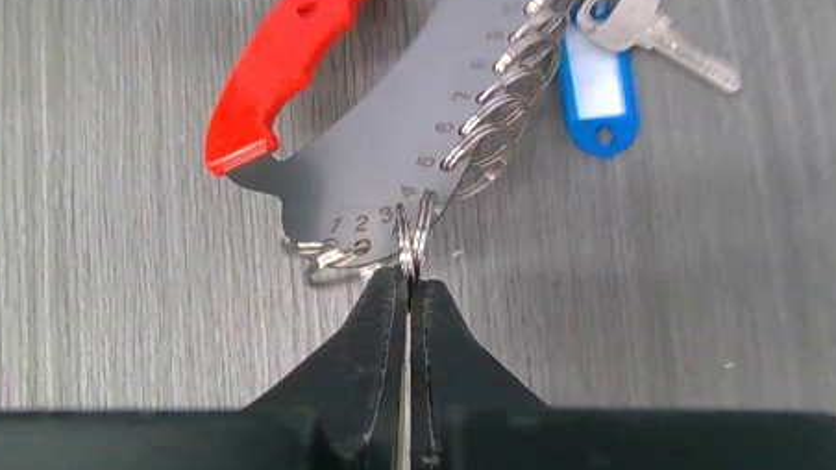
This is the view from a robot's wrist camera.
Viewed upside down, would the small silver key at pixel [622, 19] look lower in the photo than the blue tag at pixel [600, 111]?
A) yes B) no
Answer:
A) yes
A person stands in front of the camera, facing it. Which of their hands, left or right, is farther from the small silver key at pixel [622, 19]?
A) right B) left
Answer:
A) right
